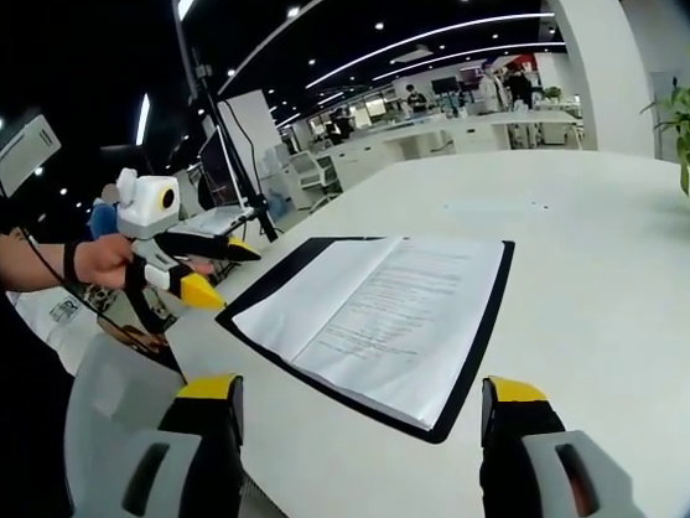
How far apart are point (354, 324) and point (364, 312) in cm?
2.2

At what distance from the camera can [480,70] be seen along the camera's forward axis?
342.6cm

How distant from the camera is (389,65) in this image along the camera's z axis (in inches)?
195.34

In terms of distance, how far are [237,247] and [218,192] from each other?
0.543 meters

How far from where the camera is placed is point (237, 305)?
0.509m

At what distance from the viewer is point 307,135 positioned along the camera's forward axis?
5.330 meters

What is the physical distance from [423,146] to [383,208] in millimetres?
3087

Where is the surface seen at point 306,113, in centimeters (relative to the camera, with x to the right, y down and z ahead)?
(-90.4, -332.8, 529.6)

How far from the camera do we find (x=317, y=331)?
0.334m

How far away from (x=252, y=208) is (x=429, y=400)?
0.622 meters

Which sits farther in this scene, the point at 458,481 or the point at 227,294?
the point at 227,294

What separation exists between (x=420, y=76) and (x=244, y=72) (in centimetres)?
389.7

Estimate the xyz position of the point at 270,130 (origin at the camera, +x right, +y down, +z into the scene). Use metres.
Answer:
(-1.451, -2.479, 4.498)

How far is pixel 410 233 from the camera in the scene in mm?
501

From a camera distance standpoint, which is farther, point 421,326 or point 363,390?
point 421,326

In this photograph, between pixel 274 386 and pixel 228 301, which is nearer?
pixel 274 386

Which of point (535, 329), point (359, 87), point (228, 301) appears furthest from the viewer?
point (359, 87)

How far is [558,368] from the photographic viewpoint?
0.164 m

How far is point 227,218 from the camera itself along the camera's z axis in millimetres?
676

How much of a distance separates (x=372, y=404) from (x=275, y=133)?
17.247 feet

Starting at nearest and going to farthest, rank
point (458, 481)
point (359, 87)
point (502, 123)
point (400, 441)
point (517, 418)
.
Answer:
point (517, 418), point (458, 481), point (400, 441), point (502, 123), point (359, 87)

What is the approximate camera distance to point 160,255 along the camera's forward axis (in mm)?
227

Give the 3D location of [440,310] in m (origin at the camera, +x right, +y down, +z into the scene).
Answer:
(0.110, 0.059, 0.285)
